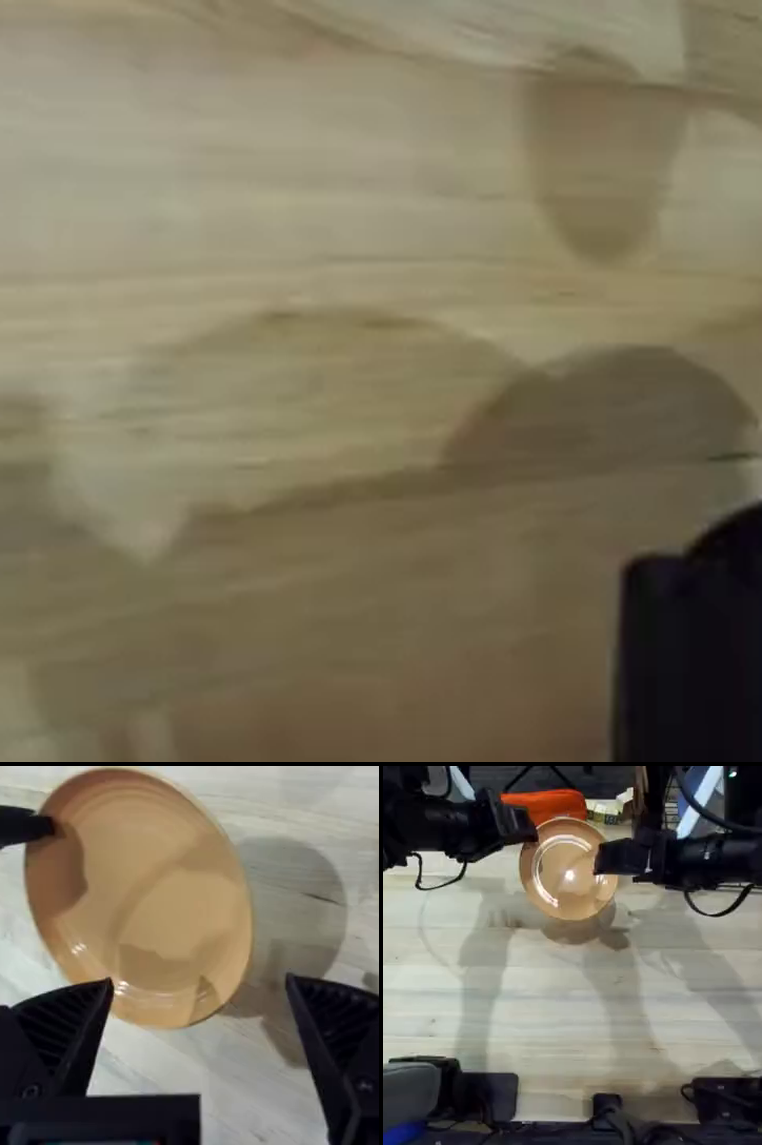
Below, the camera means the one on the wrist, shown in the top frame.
Distance from camera: which is greater, point (116, 547) or point (459, 229)? Return JSON.
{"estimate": "point (459, 229)"}
Depth reading at point (150, 601) (centimeters)? Return JSON.
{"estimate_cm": 30.8}
distance camera point (572, 233)
(Unit: centimeters) Return JSON.
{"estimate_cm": 39.0}
For this image, determine the depth of point (331, 369). (Unit: centimeters) Return JSON.
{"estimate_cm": 34.2}
Measure the straight-line distance from point (331, 369) to point (150, 601). (Unit: centimeters) Return JSON.
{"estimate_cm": 8.1}
Compute the depth of point (464, 623) in camera coordinates. (Unit: centimeters) Return JSON.
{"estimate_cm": 34.7}
